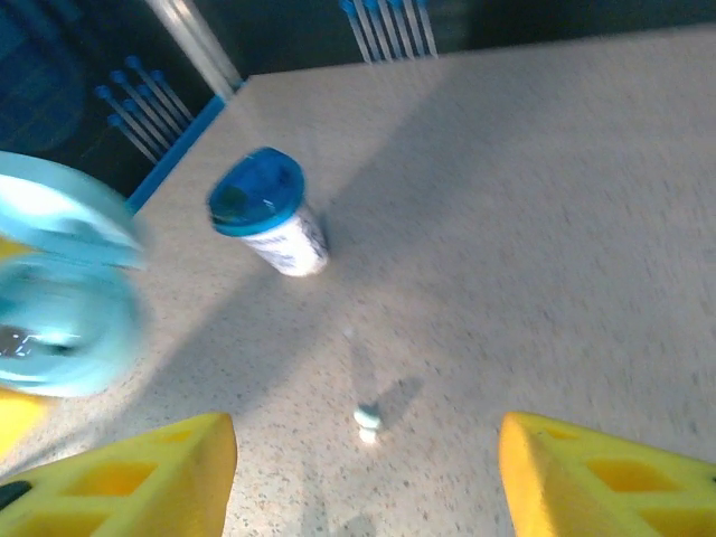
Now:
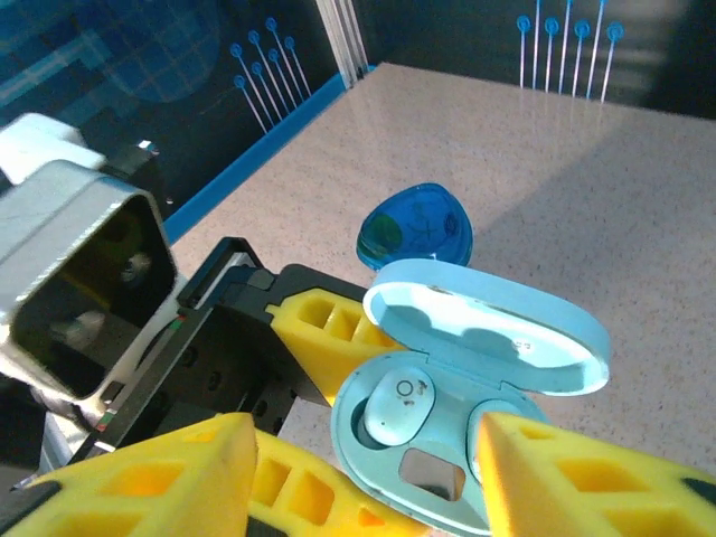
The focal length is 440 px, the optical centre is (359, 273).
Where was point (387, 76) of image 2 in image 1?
[257, 85]
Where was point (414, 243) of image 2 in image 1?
[254, 199]
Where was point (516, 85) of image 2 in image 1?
[364, 62]
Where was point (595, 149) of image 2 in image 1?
[432, 95]
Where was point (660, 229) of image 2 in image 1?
[488, 144]
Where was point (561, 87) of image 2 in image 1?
[398, 53]
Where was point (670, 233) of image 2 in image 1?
[496, 144]
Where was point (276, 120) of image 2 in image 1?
[164, 148]
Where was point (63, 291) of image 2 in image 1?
moved
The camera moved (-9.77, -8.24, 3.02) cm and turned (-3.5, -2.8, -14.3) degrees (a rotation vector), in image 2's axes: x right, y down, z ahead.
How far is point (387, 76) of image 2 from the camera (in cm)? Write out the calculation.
Match in image 1: (257, 85)
Lens distortion: small
Corrected for the turn = (257, 85) rotated by (3.5, 2.8, 14.3) degrees = (330, 37)
Parallax in x = 330 - 387 = -57 px
Pixels from centre = 330 - 359 = -29 px
Depth = (focal length * move right - pixels from centre * move ahead) / parallax = (440 * (-9.77) - (-29) * 3.02) / (-57) = (-4298.8 - (-87.58)) / (-57) = -4211.22 / (-57) = 73.9 cm
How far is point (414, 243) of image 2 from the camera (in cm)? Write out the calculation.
Match in image 1: (254, 199)
Lens distortion: small
Corrected for the turn = (254, 199) rotated by (3.5, 2.8, 14.3) degrees = (300, 151)
Parallax in x = 300 - 414 = -114 px
Pixels from centre = 300 - 359 = -59 px
Depth = (focal length * move right - pixels from centre * move ahead) / parallax = (440 * (-9.77) - (-59) * 3.02) / (-114) = (-4298.8 - (-178.18)) / (-114) = -4120.62 / (-114) = 36.1 cm
